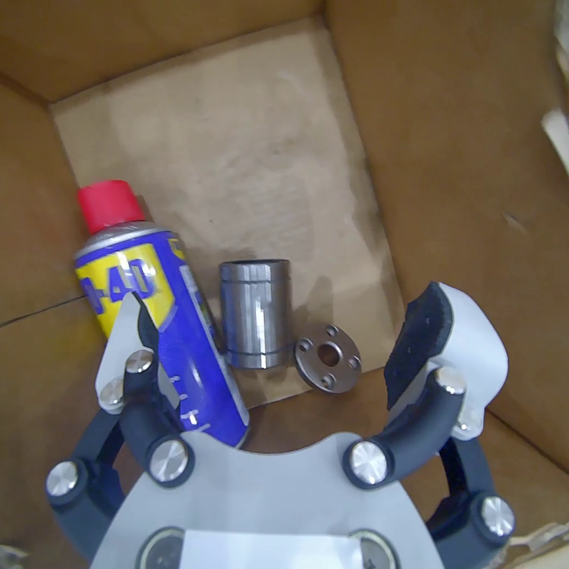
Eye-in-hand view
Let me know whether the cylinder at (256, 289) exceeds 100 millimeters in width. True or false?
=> False.
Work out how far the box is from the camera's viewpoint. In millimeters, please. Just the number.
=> 131
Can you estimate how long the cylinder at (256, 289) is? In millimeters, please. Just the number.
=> 70
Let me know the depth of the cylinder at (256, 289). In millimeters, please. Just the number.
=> 166
